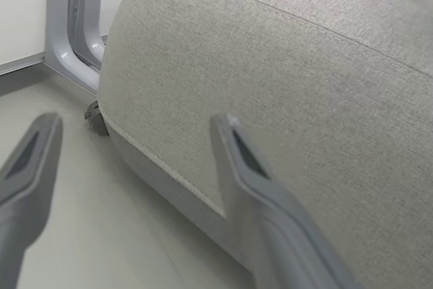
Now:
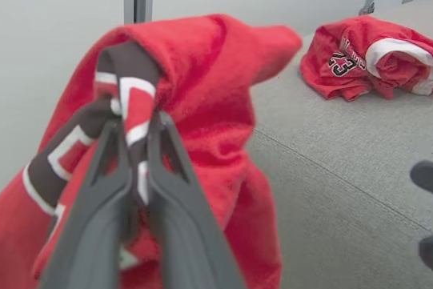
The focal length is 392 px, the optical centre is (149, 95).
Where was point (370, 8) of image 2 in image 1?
out of view
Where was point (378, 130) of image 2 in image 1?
[420, 5]
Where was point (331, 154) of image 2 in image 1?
[370, 28]
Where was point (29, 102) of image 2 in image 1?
out of view
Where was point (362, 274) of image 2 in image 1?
[410, 184]
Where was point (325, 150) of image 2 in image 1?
[360, 22]
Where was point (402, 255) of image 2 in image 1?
out of view
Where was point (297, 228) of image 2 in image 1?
[314, 129]
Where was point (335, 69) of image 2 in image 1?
out of view
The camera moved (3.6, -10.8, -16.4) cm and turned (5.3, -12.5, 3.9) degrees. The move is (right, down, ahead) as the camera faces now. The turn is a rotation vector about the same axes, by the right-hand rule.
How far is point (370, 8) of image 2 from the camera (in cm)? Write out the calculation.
Match in image 1: out of view, so can't triangulate
Depth by eye ≈ 151.5 cm
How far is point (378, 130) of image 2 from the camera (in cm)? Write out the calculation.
Match in image 1: (420, 5)
Lens distortion: too large to triangulate
Depth by eye ≈ 44.8 cm
